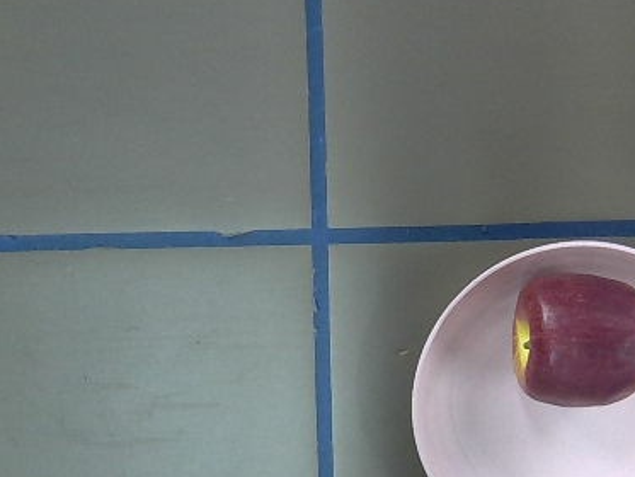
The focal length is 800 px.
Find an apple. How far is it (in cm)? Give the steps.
Pixel: (581, 324)
Edge pixels: (582, 275), (582, 406)
Size in the image = 406 − 275 = 131 px
Physical size ≈ 7.2 cm
Depth = focal length × physical size / size in the image = 800 × 7.2 / 131 = 44.0 cm
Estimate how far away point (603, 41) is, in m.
0.47
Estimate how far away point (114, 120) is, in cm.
47.4
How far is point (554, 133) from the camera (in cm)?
47.4
